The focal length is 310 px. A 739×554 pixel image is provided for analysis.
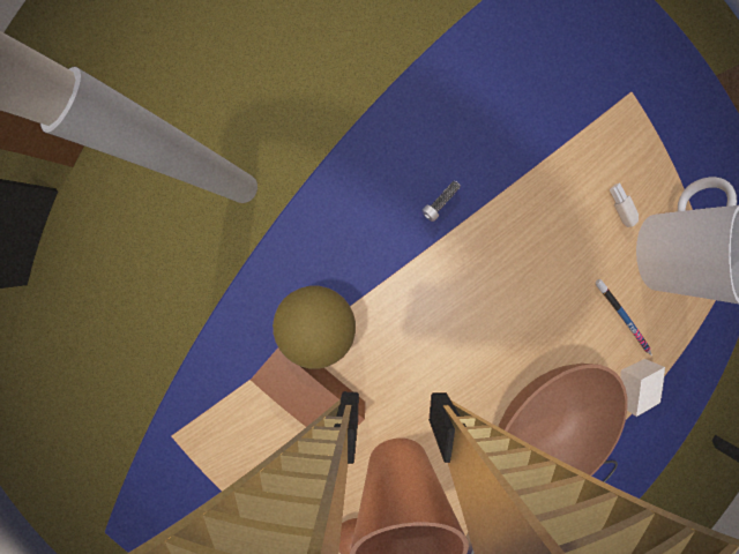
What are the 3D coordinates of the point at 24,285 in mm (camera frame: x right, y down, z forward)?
(-1728, 43, 891)

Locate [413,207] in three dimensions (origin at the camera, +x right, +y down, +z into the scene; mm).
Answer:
(34, -53, 235)

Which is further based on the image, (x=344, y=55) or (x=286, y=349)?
(x=344, y=55)

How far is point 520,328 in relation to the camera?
0.781 feet

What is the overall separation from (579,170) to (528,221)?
0.253 ft

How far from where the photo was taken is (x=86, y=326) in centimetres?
91.9

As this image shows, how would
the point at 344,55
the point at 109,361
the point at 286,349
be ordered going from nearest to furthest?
the point at 286,349 < the point at 344,55 < the point at 109,361

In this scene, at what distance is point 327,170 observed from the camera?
0.234 m

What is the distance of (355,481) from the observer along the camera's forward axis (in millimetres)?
249

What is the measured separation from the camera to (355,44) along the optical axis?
0.842 m

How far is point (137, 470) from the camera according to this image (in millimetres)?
258

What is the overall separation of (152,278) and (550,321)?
1.115 m

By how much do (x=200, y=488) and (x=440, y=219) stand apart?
0.368m

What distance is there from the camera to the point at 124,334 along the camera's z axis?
0.918 meters

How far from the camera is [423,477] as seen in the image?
18.6cm

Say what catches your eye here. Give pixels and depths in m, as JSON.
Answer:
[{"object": "ball", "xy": [314, 327], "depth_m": 0.183}, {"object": "cup", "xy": [405, 502], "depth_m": 0.155}, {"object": "plug", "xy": [624, 206], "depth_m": 0.216}, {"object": "bowl", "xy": [570, 414], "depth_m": 0.238}, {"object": "block", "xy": [300, 388], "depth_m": 0.212}, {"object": "bolt", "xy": [440, 202], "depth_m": 0.225}]

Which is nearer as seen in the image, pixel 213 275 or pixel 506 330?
pixel 506 330

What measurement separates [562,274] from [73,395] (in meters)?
1.816
